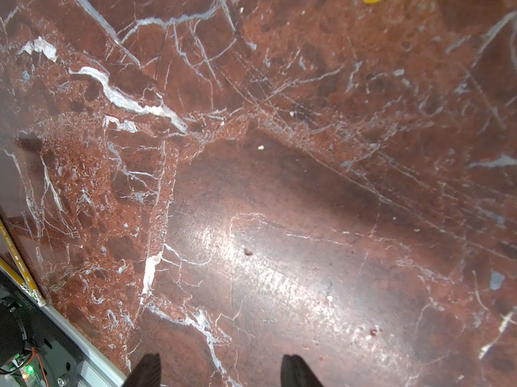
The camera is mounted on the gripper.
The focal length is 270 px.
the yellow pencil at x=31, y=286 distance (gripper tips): 30 cm
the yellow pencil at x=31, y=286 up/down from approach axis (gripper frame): 12 cm down
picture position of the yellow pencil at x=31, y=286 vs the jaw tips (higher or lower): higher
